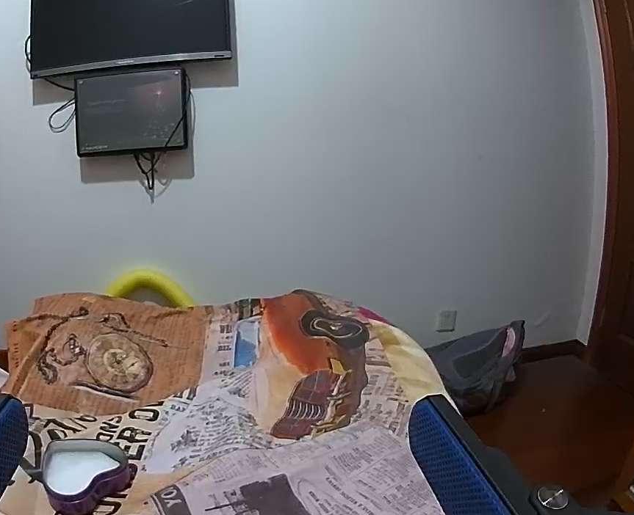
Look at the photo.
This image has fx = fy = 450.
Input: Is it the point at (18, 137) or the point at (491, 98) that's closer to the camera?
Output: the point at (18, 137)
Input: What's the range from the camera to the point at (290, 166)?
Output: about 1.61 m
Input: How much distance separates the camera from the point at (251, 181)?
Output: about 1.60 m
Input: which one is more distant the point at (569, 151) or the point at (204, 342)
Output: the point at (569, 151)
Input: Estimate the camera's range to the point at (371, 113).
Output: about 1.63 m
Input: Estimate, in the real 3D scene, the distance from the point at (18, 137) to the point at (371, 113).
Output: about 1.32 m
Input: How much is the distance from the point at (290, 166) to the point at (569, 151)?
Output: about 1.33 m
